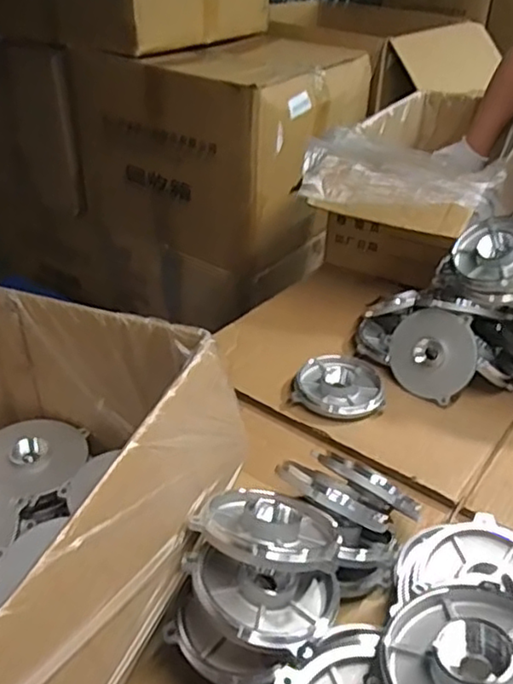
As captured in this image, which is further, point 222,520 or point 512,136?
point 512,136

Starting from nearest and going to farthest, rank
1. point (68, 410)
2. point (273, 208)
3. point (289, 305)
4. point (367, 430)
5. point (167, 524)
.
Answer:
point (167, 524)
point (68, 410)
point (367, 430)
point (289, 305)
point (273, 208)

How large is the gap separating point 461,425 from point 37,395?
0.501 metres

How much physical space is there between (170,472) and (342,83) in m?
1.279

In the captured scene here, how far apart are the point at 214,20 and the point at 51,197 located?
672mm

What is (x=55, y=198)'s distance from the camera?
6.037 ft

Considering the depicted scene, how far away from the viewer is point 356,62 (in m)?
1.554

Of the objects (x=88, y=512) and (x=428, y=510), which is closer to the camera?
(x=88, y=512)

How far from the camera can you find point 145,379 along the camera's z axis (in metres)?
0.621

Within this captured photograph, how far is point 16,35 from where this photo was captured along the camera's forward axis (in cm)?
164.3

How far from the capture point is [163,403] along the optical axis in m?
0.502

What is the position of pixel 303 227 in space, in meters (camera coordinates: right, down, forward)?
(0.121, -0.296, 1.658)

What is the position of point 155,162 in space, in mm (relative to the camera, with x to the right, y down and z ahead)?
(-245, -434, 1537)

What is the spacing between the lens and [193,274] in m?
1.659

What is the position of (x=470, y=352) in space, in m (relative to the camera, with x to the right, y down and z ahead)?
(0.263, 0.012, 0.799)

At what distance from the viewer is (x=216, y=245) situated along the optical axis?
1.566 m

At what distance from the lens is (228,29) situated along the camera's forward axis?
1.630m

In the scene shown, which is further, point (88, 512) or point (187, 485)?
point (187, 485)

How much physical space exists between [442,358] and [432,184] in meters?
0.258

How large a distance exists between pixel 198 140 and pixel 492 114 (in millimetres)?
609

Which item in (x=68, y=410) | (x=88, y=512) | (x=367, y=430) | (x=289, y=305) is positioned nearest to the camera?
(x=88, y=512)

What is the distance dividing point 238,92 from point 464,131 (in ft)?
1.546

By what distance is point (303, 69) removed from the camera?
4.801 ft
